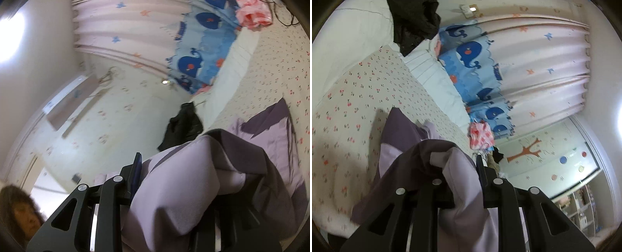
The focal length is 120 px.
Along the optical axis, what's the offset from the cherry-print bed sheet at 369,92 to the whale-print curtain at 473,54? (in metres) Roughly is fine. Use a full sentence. Compared with the cherry-print bed sheet at 369,92, the whale-print curtain at 473,54 is farther from the lens by 0.68 meters.
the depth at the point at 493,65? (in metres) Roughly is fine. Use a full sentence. The scene depth at the point at 493,65 is 1.04 meters.
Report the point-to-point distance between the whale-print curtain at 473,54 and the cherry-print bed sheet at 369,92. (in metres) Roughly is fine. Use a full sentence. Taking depth into account, the whale-print curtain at 473,54 and the cherry-print bed sheet at 369,92 are 0.95 meters apart.
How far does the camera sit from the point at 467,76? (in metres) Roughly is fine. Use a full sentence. Seen from the camera, the point at 467,76 lies at a depth of 1.10 meters.
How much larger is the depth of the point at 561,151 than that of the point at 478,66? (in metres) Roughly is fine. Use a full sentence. Subtracting the depth of the point at 478,66 from that of the point at 561,151 gives 0.51 meters.
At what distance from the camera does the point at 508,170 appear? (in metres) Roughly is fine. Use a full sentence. Along the camera's viewing axis, the point at 508,170 is 1.81 meters out.
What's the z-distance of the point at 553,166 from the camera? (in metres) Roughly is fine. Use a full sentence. The point at 553,166 has a depth from the camera of 1.49 meters.
